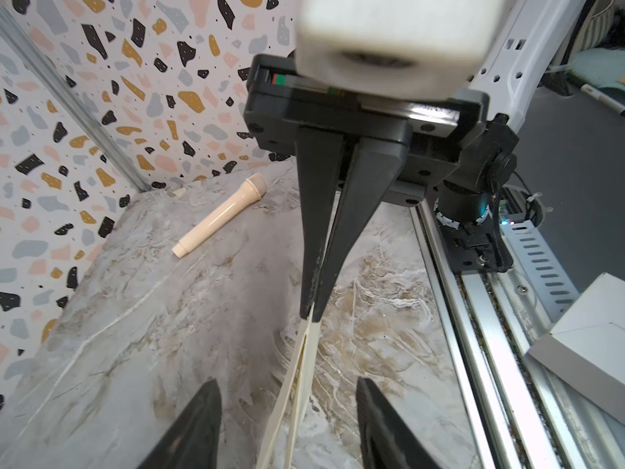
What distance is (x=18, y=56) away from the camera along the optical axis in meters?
0.509

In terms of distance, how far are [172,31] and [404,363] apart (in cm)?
69.5

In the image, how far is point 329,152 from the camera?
0.364 ft

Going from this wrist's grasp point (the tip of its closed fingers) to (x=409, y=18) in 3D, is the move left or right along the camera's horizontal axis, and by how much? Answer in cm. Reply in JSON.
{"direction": "right", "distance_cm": 2.7}

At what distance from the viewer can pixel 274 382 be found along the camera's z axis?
0.331m

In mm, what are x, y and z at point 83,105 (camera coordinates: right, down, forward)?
(-564, -296, 608)

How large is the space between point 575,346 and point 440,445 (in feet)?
0.491

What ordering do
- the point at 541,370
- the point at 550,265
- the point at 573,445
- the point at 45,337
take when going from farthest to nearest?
the point at 45,337, the point at 550,265, the point at 541,370, the point at 573,445

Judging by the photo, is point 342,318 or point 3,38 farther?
point 3,38

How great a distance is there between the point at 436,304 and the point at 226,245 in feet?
1.220

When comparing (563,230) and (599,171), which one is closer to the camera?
(563,230)

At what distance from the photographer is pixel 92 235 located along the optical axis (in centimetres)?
60.9

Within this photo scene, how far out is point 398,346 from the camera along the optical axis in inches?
13.03

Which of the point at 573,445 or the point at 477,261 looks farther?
the point at 477,261

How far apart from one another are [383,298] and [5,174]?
0.726 m

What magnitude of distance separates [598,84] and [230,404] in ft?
2.615

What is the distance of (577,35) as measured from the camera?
531mm

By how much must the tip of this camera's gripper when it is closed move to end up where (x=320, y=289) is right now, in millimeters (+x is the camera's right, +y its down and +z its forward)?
(12, -32, 28)

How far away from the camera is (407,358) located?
0.321 meters

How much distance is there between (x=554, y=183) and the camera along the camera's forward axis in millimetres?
432

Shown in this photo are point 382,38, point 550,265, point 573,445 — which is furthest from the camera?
point 550,265

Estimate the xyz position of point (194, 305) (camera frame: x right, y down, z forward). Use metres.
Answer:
(-0.207, 0.116, 0.435)

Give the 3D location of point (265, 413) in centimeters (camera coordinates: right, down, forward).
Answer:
(-5.9, 20.6, 31.0)

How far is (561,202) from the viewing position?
0.411 m

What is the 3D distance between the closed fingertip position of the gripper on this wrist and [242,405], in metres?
0.286

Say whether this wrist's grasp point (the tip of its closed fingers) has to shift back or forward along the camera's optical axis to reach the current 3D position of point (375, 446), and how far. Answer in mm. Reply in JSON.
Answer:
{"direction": "back", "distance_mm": 22}

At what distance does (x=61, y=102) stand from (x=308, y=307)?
809 mm
